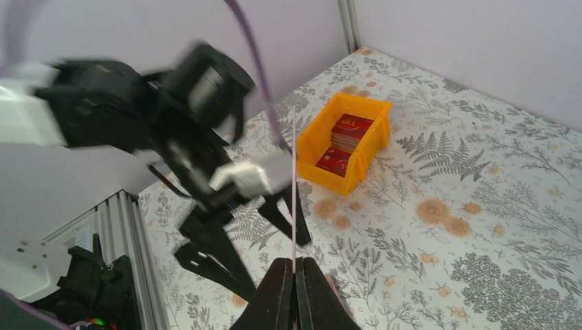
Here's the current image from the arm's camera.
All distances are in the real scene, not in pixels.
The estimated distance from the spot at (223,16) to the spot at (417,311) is 648mm.
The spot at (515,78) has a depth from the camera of 501mm.
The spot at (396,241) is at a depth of 443mm.
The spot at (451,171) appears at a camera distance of 488mm.
